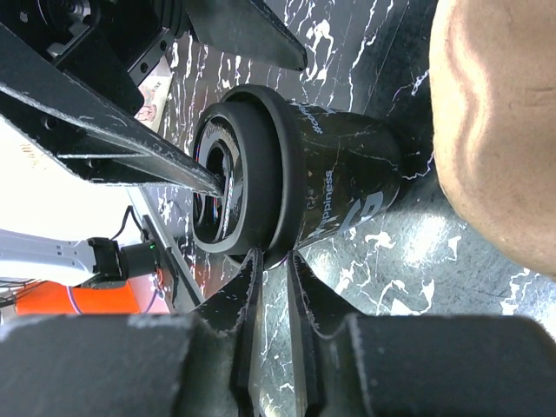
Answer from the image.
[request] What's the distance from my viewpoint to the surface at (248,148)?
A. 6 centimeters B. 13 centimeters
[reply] B.
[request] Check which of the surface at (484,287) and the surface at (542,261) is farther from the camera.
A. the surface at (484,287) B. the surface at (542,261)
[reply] A.
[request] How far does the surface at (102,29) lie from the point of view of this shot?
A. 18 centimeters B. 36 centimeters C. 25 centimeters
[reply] A.
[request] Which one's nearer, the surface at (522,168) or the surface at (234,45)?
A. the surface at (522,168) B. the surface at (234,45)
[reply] A.
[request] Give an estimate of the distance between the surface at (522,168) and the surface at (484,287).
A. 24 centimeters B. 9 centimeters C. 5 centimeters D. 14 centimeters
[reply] B.
